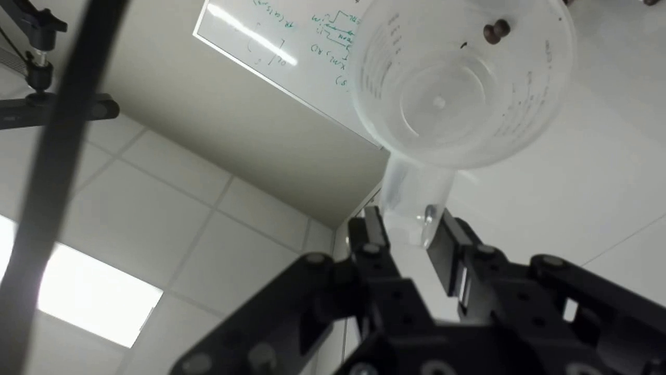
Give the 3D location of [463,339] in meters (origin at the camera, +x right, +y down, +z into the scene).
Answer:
(0.031, 0.036, 0.092)

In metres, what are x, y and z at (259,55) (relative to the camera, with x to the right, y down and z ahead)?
(-0.420, -0.748, 2.143)

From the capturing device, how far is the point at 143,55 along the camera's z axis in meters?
2.28

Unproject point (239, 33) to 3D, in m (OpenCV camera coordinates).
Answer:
(-0.516, -0.849, 2.082)

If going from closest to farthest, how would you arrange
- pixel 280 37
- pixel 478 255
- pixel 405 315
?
pixel 405 315 → pixel 478 255 → pixel 280 37

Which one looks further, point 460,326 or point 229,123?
point 229,123

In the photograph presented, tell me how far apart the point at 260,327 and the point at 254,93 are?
2.40 m

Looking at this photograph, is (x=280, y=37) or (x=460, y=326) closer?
(x=460, y=326)

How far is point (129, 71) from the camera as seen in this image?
7.710 ft

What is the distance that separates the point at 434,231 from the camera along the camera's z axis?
0.518 feet

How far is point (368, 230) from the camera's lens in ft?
0.48

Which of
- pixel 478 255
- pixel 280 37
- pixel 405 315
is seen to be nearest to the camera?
pixel 405 315

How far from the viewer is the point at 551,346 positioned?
8.0 centimetres

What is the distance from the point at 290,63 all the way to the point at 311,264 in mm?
2169

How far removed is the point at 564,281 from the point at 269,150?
257.0cm

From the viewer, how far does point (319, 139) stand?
2.53 meters

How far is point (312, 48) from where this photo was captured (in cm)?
207.4

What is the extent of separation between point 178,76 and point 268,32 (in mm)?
686

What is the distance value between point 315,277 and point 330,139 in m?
2.44

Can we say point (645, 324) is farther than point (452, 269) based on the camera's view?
No

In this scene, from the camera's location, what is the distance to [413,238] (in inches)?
6.39

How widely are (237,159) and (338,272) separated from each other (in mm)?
2658

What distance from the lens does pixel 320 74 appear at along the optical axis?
2.16 m
